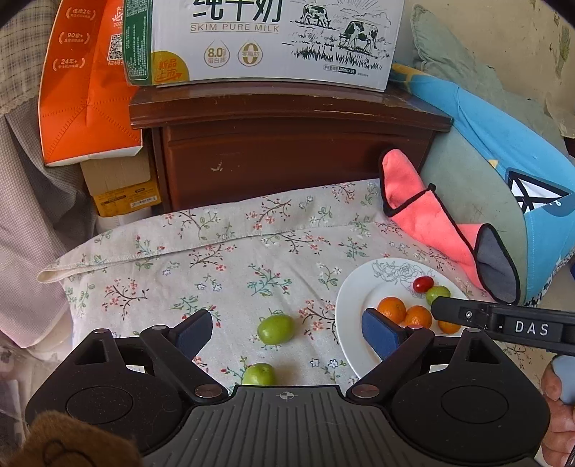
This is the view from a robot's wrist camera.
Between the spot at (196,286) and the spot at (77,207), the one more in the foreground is the spot at (196,286).
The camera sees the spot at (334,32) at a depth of 11 in.
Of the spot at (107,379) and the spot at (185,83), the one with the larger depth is the spot at (185,83).
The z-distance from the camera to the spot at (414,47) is 21 in.
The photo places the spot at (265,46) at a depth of 11 in.
